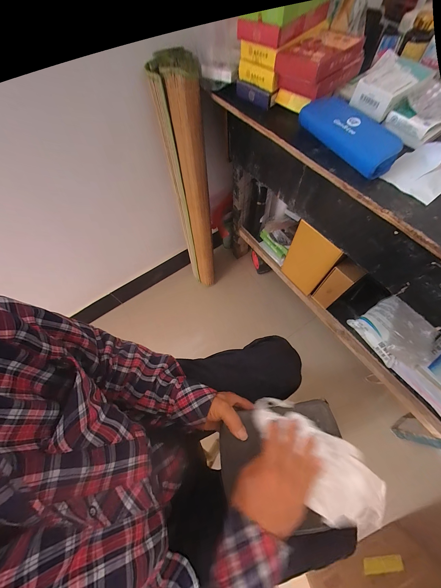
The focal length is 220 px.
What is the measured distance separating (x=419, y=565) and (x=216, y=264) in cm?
116.8

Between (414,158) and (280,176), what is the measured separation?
10.73 inches

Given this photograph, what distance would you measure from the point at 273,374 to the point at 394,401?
750 millimetres

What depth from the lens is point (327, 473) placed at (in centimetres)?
31.1

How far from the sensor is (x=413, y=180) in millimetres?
346

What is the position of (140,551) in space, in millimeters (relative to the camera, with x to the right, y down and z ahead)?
(-88, 283, 241)

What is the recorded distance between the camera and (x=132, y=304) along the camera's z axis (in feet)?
3.65

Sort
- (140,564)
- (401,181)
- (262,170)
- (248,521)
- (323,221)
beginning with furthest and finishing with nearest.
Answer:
(262,170) > (323,221) > (401,181) > (248,521) > (140,564)

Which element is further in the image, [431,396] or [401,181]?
[431,396]

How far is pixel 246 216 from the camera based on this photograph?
0.88 metres

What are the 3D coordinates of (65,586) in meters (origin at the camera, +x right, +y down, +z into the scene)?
(-0.131, 0.246, 0.184)

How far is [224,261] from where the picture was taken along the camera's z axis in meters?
1.17

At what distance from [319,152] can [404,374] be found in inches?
25.54

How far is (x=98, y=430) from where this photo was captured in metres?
0.26

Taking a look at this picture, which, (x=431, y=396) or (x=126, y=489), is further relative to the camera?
(x=431, y=396)

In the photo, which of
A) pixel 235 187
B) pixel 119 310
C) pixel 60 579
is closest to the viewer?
pixel 60 579

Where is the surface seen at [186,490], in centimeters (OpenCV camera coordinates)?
(-7.2, 41.5, 46.2)

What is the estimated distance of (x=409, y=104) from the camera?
1.205 feet

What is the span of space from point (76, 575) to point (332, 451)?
0.32 m

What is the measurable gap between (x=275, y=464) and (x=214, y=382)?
0.17 metres

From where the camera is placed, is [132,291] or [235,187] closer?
[235,187]

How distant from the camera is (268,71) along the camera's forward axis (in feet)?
1.37

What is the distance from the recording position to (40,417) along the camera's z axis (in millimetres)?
212
